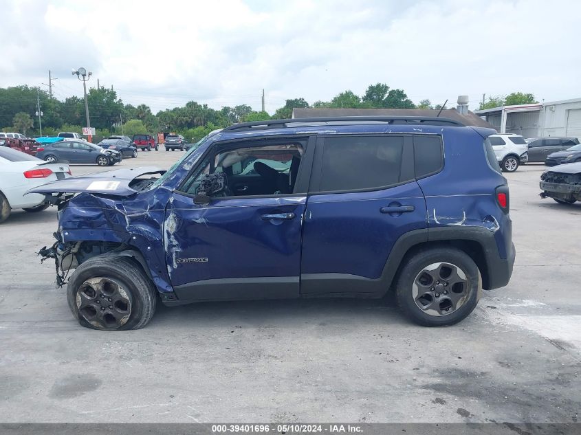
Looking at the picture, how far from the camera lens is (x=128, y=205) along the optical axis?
4.27m

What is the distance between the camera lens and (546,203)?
40.2 feet

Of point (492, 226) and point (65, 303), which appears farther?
point (65, 303)

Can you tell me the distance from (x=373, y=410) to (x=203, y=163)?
2.46 metres

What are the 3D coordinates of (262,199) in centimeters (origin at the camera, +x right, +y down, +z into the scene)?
(-24, -15, 421)

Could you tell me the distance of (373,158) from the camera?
4.31m

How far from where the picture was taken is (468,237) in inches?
166

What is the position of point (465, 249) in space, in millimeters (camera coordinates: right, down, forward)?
(1602, 290, 4484)

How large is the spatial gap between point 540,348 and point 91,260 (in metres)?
3.89

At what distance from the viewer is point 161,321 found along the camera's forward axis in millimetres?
4672

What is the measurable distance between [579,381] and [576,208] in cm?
908

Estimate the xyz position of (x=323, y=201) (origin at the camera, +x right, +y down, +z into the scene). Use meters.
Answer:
(0.28, -0.14, 4.20)

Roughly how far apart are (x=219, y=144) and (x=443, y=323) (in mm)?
2576

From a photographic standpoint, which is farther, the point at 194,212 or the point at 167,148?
the point at 167,148

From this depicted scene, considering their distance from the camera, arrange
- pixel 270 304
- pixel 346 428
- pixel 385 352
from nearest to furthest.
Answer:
1. pixel 346 428
2. pixel 385 352
3. pixel 270 304

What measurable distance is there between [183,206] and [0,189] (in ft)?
22.4

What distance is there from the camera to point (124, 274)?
13.9 ft

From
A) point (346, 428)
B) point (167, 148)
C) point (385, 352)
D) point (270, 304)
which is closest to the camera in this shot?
point (346, 428)

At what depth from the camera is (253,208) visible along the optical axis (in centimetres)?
417

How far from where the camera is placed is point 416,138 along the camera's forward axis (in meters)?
4.36

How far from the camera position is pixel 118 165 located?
2809cm

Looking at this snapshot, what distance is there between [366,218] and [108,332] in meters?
2.53

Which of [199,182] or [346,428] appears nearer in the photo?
[346,428]
